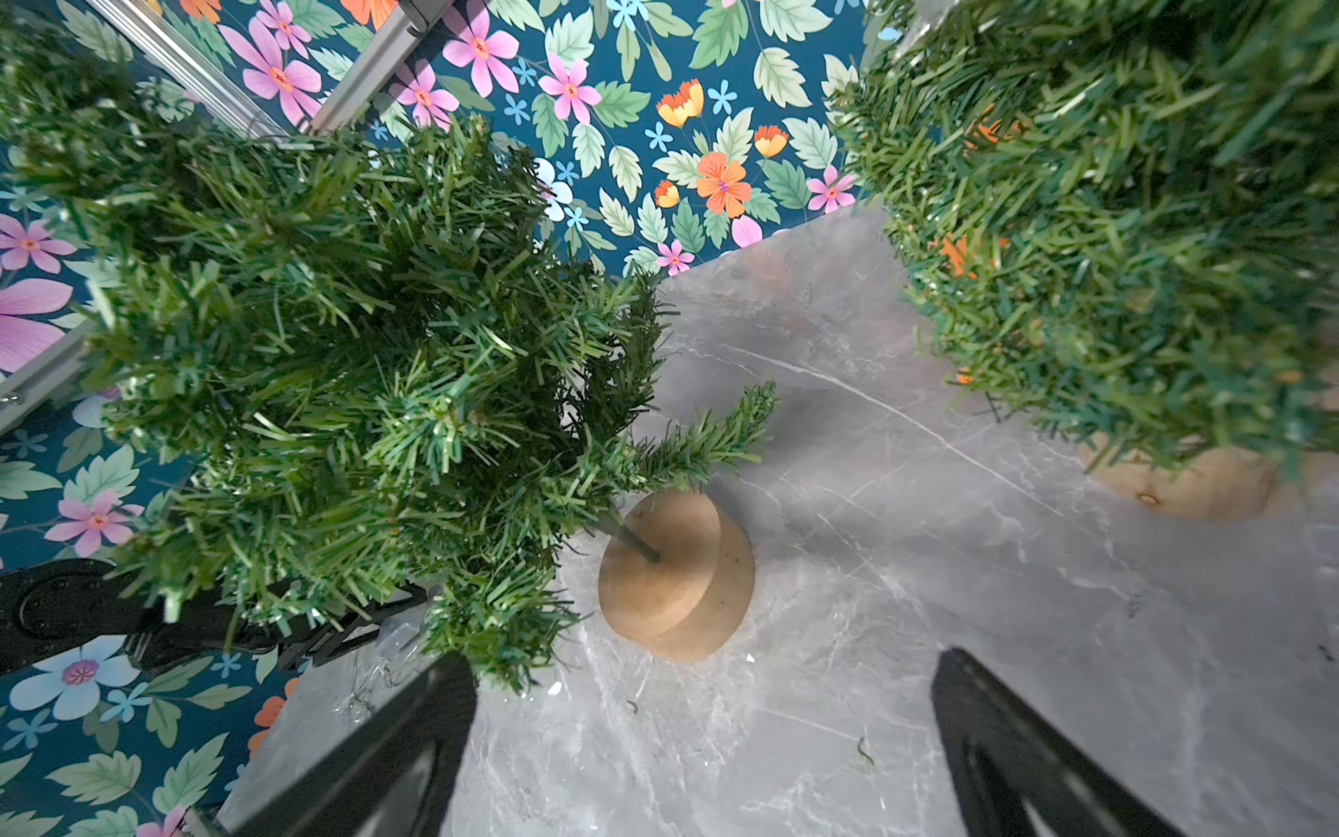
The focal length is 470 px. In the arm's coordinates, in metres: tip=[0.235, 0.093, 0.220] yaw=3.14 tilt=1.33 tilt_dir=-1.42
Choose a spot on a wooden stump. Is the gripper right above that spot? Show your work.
Wooden stump: pixel (676, 602)
Spot straight below the gripper: (939, 829)
Error right in the picture ≈ -0.115 m
Error up in the picture ≈ 0.110 m
Picture right, in the arm's axes = (cos(yaw), sin(yaw)) = (cos(3.14), sin(3.14)) = (-1.000, 0.002)
Picture up, in the arm's axes = (-sin(yaw), cos(yaw)) = (-0.002, -1.000)
Move = error right * picture right + error up * picture up = -0.115 * (-1.000, 0.002) + 0.110 * (-0.002, -1.000) = (0.115, -0.110) m
Goal = tip + move = (0.235, 0.093) + (0.115, -0.110) = (0.350, -0.017) m
Length of the move = sqrt(0.115^2 + (-0.110)^2) = 0.159 m
Lined up (within 0.02 m)? 0.159 >= 0.02, so no
